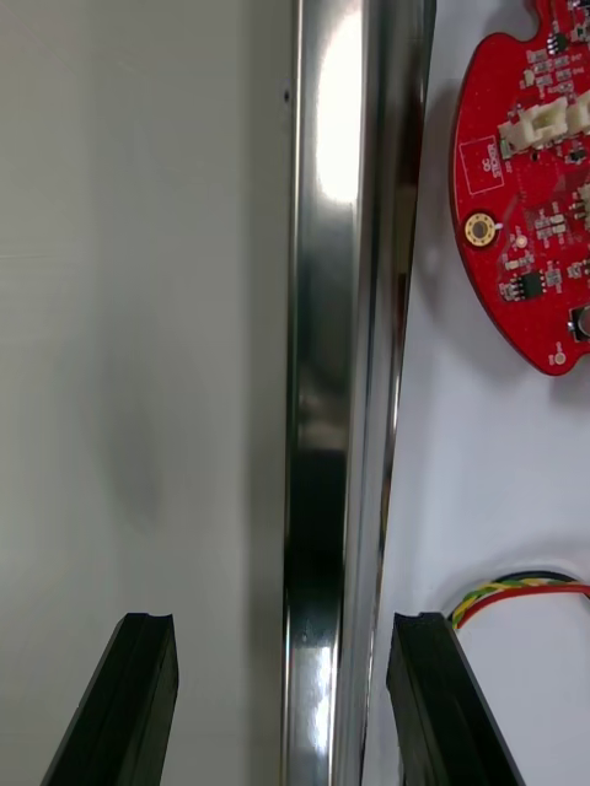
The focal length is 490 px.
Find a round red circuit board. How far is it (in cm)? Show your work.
Pixel: (529, 186)
Opposite edges: (519, 39), (519, 353)
Span in the image = 353 - 39 = 314 px
True span ≈ 5.7 cm
Distance = focal length · true span / span in the image = 490 · 5.7 / 314 = 8.9 cm
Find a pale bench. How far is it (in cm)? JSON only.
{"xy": [137, 306], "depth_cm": 11.0}
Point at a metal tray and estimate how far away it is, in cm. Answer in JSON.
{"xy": [332, 367], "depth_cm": 8.2}
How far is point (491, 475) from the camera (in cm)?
11.8
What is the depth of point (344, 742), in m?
0.105
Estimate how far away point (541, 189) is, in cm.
9.1
